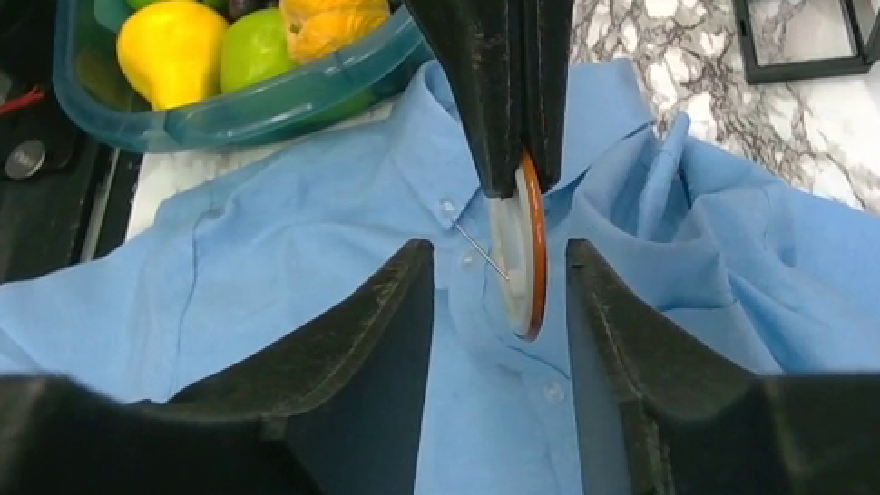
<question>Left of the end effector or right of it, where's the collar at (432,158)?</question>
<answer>left</answer>
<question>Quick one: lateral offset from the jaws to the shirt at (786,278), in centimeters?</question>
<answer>10.5 cm right</answer>
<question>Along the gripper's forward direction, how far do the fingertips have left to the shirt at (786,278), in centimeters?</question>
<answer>about 5.9 cm</answer>
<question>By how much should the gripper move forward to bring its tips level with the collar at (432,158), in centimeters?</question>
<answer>about 18.0 cm</answer>
